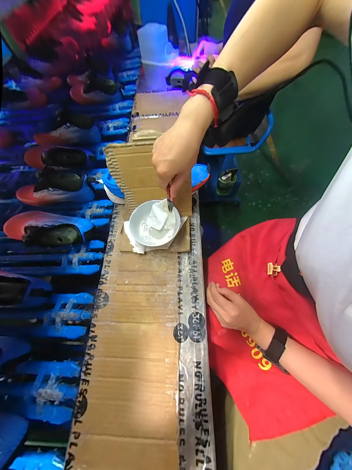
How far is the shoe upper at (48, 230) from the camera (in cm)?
42.4
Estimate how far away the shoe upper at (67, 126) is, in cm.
59.1
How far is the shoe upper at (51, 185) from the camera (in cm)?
46.4
